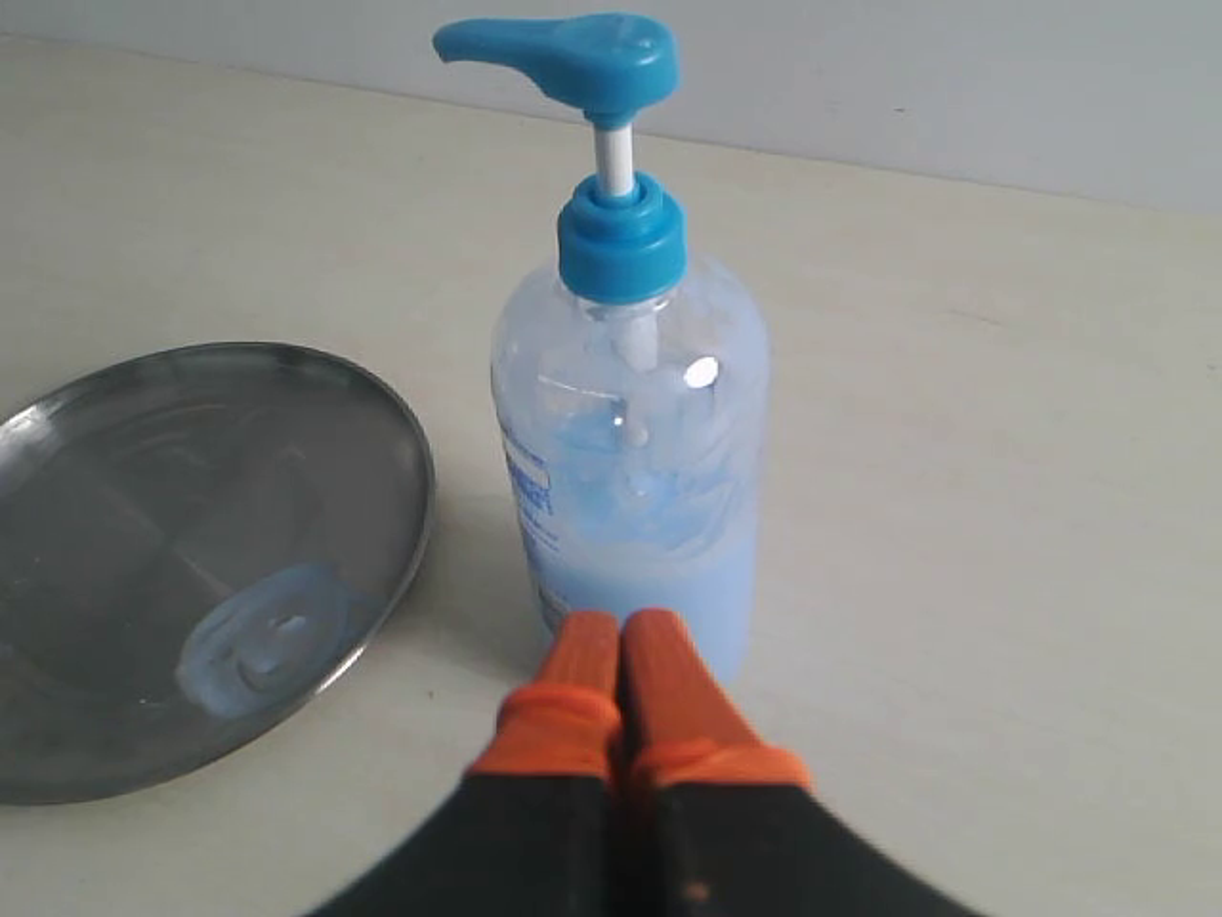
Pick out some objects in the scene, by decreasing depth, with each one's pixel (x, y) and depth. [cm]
dark gray plate: [195, 543]; 46.0 cm
clear pump bottle: [631, 375]; 25.9 cm

